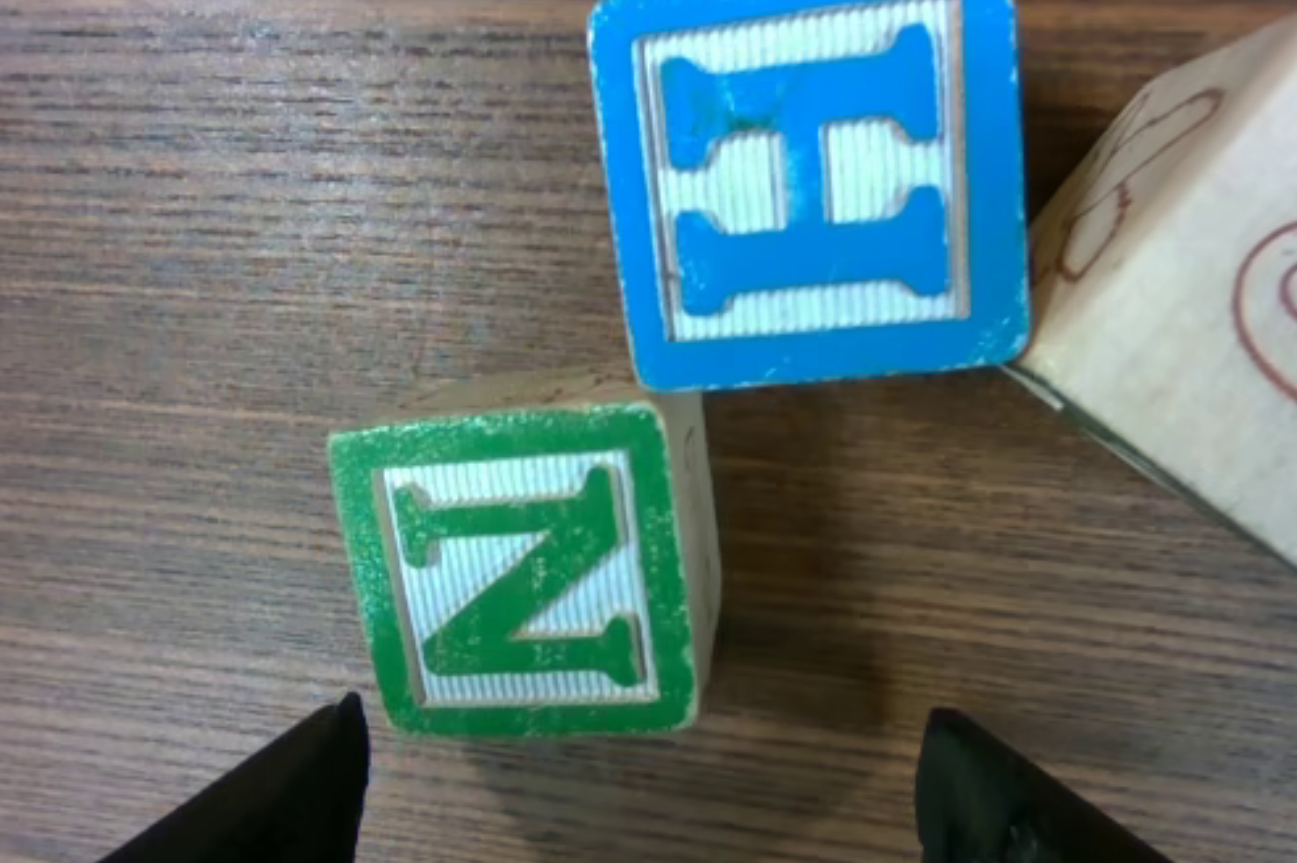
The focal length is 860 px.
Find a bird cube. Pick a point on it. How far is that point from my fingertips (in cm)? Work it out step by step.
Where the fingertips would meet: at (639, 748), depth ≈ 9.5 cm
Bird cube: at (811, 82), depth ≈ 6.1 cm
Ahead = object depth - fingertip depth = 6.1 - 9.5 = -3.4 cm
Right of the fingertips ≈ 1.2 cm
Down from the fingertips ≈ -6.0 cm
Straight-line distance = √(ahead² + right² + down²) = √((-3.4)² + 1.2² + (-6.0)²) = 7.0 cm
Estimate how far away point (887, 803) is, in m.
0.10
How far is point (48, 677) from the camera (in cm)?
12.2
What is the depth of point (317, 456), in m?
0.11
